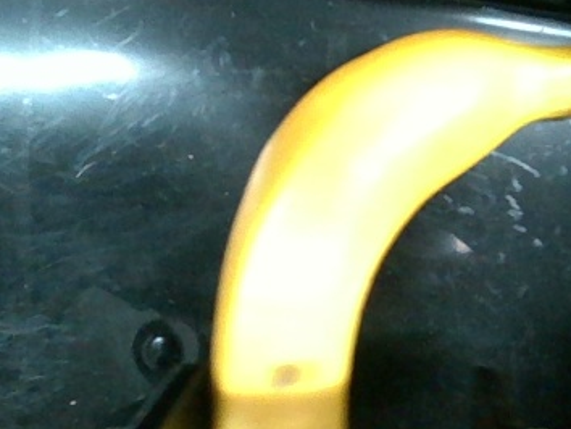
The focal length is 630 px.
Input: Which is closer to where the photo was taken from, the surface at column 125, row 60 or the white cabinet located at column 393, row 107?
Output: white cabinet not found
Input: is there a banana here
Return a boolean.
Output: true
